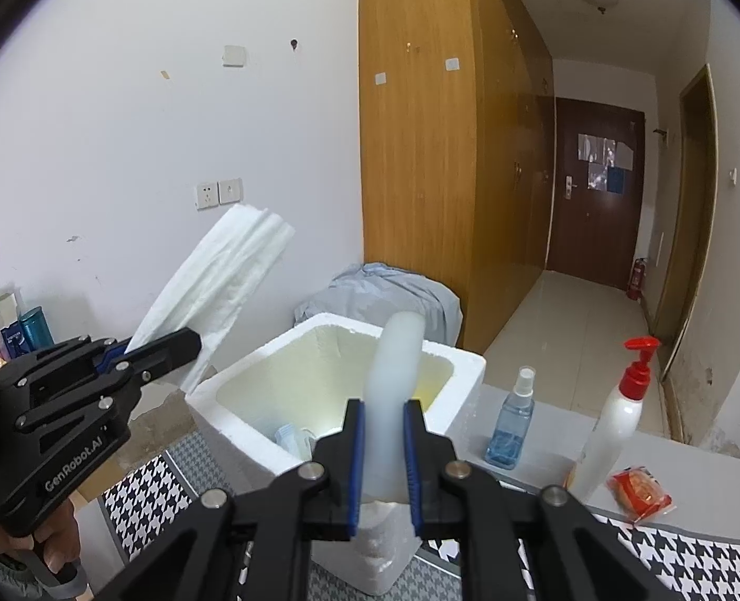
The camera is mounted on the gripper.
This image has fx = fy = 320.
(1) Let me know the depth of the blue spray bottle at column 514, row 425. Don't use digits.
Solution: twenty-nine centimetres
(2) How far apart are the foam box at column 466, row 372 and the blue spray bottle at column 514, row 425 in real space, point to point? Don't use digits.
Solution: twelve centimetres
(3) Estimate depth: the foam box at column 466, row 372. Don't use digits.
Solution: twenty-three centimetres
(4) Estimate the real-world distance between the pale foam tube at column 395, row 367 and the spot at pixel column 156, row 425. Don't use digits.
Solution: one hundred nineteen centimetres
(5) Quick sanity check: the pale foam tube at column 395, row 367 more than 30 centimetres out from the camera?
Solution: no
(6) Under 17 centimetres from the camera, the spot at pixel column 327, row 384?
Solution: no
(7) Identify the one closer to the camera: the spot at pixel column 587, row 251 or the spot at pixel column 559, row 398.
Solution: the spot at pixel column 559, row 398
